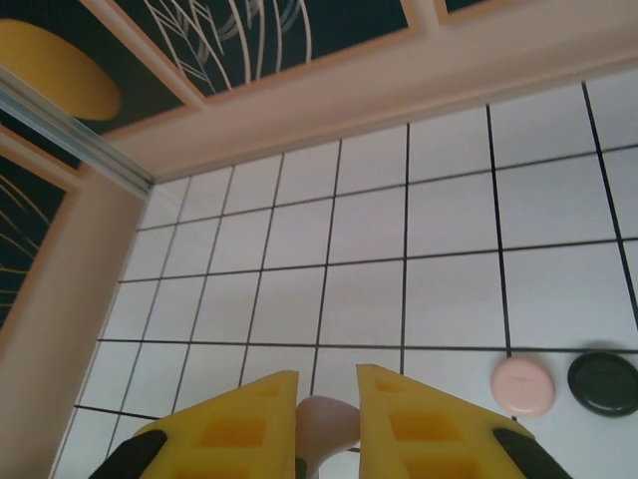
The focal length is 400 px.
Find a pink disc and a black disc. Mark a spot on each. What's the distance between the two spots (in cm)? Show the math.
Pink disc: at (523, 387), depth: about 32.3 cm
Black disc: at (603, 383), depth: about 30.1 cm
Difference across the image: about 5.1 cm
Depth difference = 32.3 - 30.1 = 2.2 cm
Straight-line distance = sqrt(difference across the image^2 + depth difference^2) = sqrt(5.1^2 + 2.2^2) = 5.6 cm
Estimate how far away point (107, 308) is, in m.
0.67
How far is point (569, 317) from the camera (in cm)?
34.7
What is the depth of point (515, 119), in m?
0.46
